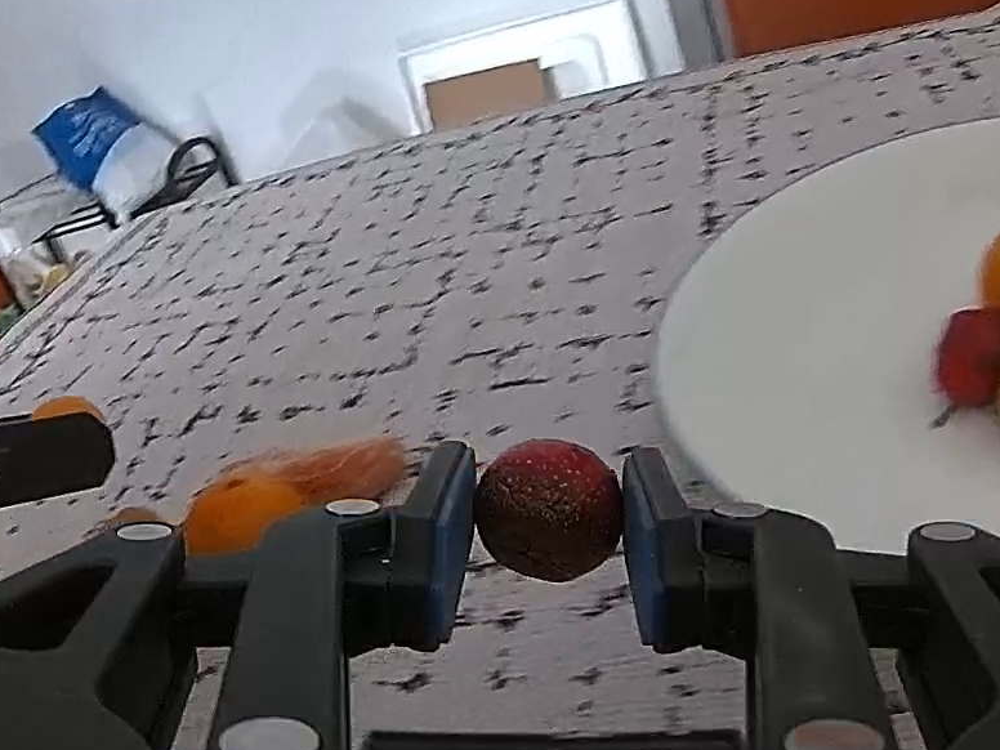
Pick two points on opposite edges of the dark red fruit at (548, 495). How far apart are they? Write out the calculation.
True size ≈ 1.9 cm
Opposite edges: (548, 440), (548, 581)
Size in pixels = 581 − 440 = 141 px
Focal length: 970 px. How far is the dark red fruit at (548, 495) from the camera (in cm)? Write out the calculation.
Depth = focal length × true size ÷ size in pixels = 970 × 1.9 ÷ 141 = 13.1 cm
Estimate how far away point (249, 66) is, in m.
1.919
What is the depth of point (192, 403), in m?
0.362
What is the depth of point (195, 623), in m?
0.084
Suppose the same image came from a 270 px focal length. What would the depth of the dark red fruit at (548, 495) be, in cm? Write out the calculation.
Depth = focal length × true size ÷ size in pixels = 270 × 1.9 ÷ 141 = 3.6 cm
